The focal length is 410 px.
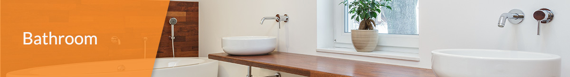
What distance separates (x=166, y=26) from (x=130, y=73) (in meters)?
0.74

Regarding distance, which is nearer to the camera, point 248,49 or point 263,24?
point 248,49

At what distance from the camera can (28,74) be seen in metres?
2.65

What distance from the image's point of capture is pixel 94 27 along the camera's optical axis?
10.4 feet

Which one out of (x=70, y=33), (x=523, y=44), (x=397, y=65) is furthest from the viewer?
(x=70, y=33)

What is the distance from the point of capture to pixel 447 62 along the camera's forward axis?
1.16 m

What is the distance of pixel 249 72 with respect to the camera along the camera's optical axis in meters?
2.44

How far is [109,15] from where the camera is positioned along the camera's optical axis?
324 cm

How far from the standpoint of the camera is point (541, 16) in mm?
1326

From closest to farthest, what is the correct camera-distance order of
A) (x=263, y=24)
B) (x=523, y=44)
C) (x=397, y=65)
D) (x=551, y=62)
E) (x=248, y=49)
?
(x=551, y=62)
(x=523, y=44)
(x=397, y=65)
(x=248, y=49)
(x=263, y=24)

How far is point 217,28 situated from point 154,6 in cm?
65

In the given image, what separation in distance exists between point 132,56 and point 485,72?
2.86 metres

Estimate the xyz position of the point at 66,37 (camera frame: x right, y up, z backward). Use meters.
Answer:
(-1.62, 0.01, -3.07)

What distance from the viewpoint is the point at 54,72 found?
2857mm

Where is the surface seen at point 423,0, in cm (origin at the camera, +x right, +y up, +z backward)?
(57, 16, -171)

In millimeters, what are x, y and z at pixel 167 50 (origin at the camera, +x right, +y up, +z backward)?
(-971, -102, -3430)

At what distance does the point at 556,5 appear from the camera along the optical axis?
133 cm

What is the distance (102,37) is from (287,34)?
5.36ft

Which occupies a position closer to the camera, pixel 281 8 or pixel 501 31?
pixel 501 31

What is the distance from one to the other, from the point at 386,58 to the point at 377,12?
38 centimetres

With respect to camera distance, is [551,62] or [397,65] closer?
[551,62]

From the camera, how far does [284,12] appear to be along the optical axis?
95.4 inches

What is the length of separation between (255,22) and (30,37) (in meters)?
1.64
